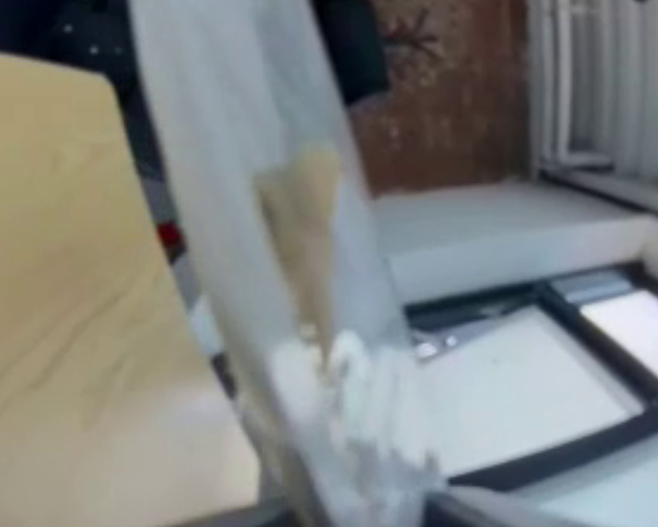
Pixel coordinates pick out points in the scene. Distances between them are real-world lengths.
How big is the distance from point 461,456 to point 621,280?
4.749 ft

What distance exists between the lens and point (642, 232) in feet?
4.991

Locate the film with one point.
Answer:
[237,108]

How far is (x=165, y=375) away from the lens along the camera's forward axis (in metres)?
0.377

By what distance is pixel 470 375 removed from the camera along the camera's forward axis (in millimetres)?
1303

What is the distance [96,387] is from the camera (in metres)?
0.260

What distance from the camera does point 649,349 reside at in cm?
114.9

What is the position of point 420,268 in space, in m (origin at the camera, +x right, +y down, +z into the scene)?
(0.394, 0.016, 1.517)

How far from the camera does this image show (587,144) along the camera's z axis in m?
2.218

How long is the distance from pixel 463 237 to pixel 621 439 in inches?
41.32

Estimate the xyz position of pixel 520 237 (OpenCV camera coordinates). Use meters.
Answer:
(0.862, -0.138, 1.493)

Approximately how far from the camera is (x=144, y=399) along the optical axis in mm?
321

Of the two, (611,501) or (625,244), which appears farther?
(625,244)

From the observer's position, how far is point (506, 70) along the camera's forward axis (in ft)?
7.352

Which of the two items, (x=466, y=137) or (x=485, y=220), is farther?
(x=466, y=137)

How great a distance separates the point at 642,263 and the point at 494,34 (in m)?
1.791

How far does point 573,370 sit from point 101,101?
156.2 cm

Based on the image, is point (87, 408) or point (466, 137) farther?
point (466, 137)
